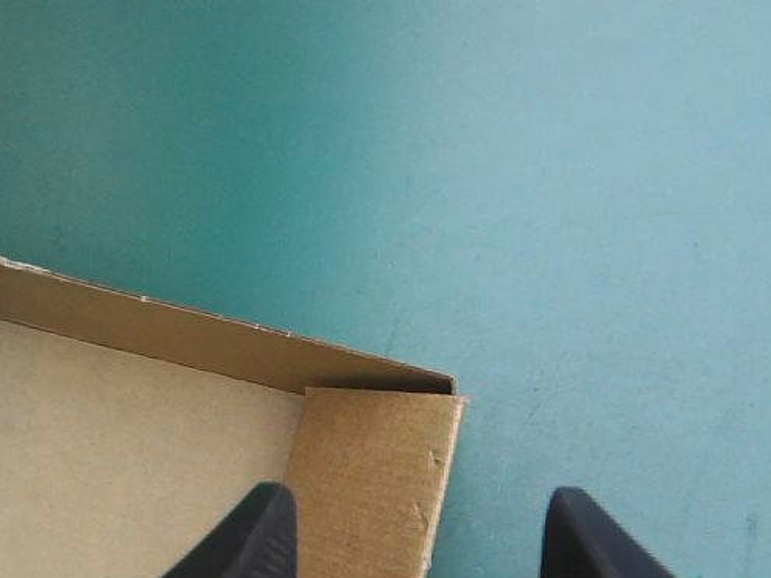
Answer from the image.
**Question:** What's the approach-axis offset to the box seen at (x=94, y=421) from the fingertips?
**Answer:** 24.3 centimeters

**Question:** How far is the box displaced sideways from the gripper fingers?
**Answer:** left: 15.9 centimeters

